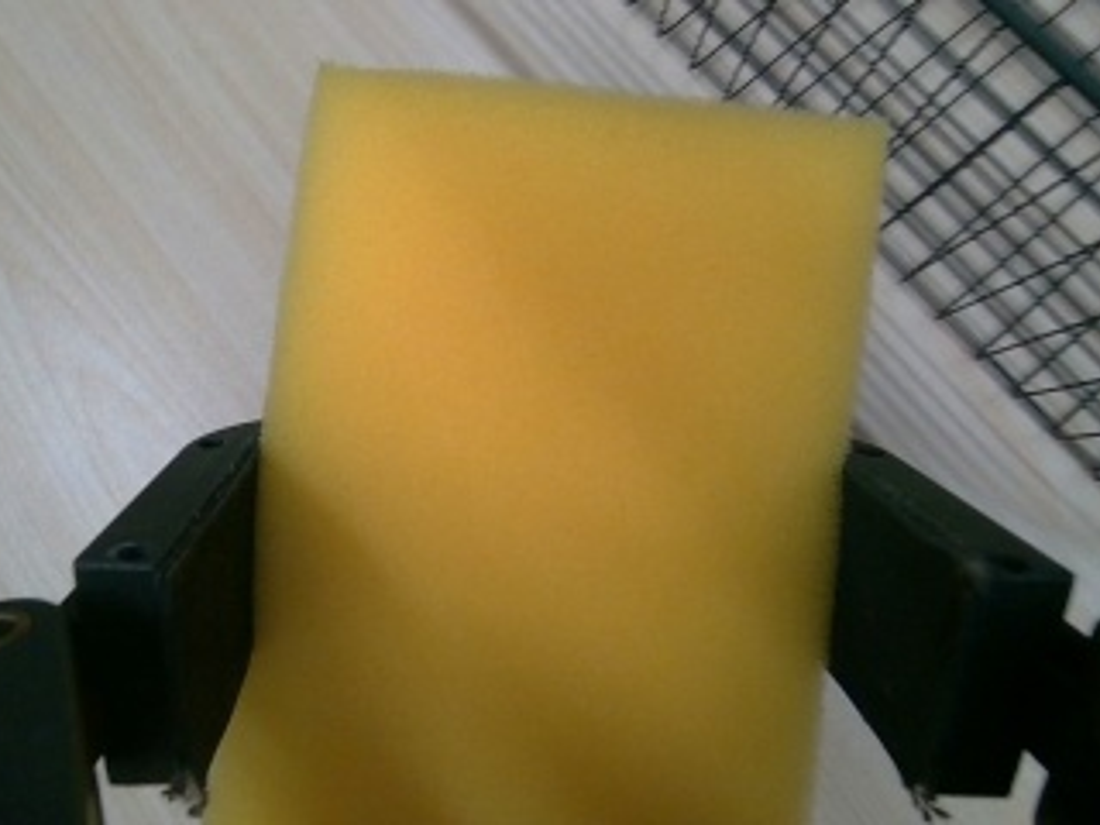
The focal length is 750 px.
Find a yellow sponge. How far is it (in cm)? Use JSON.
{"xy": [551, 448], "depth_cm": 8.3}
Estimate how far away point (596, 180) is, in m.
0.08
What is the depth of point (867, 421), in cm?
18.6
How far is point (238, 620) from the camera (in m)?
0.08
